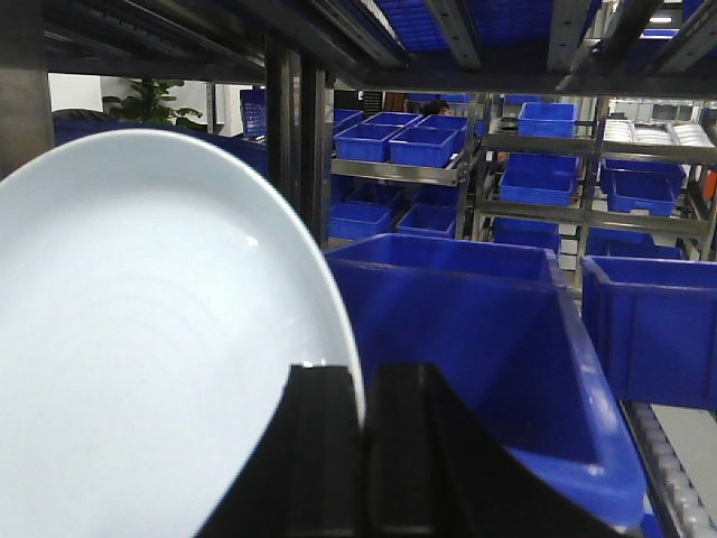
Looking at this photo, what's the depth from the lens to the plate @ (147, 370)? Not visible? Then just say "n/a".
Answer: About 16.0 centimetres
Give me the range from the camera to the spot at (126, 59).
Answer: About 98.4 centimetres
